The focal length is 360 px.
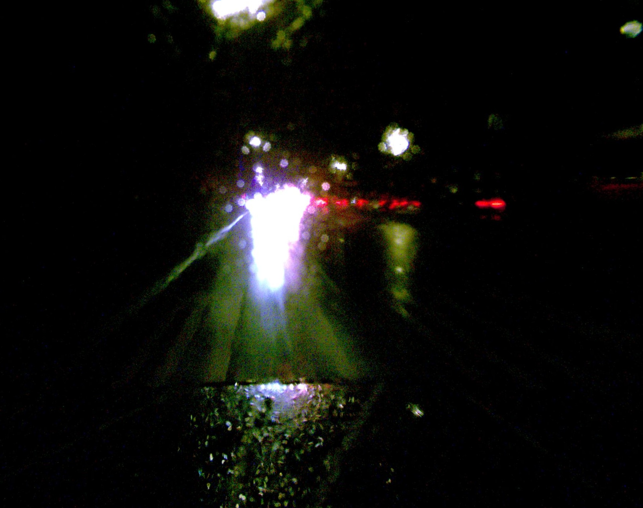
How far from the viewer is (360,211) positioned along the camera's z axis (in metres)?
32.3

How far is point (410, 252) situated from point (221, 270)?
18.3ft

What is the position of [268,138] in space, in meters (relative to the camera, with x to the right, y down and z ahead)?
(-4.10, -8.87, 27.10)

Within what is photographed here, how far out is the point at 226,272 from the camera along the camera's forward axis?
8084mm

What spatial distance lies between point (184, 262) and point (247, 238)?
6.29 m

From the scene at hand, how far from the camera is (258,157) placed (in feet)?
155

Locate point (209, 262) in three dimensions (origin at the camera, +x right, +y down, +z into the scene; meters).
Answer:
(-2.94, 0.24, 9.31)

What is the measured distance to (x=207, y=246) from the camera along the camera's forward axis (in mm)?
11321

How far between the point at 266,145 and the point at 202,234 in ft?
53.8

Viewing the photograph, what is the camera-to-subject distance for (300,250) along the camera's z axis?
37.6 feet

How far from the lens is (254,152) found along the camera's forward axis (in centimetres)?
4651

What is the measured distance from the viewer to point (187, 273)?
26.7 ft

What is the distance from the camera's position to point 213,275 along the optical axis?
7.74 m

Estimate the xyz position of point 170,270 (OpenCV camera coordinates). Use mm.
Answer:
(-3264, 402, 7596)

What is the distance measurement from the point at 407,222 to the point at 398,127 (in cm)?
6746

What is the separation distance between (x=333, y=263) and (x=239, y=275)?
261 centimetres

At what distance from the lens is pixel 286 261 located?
9.62 metres
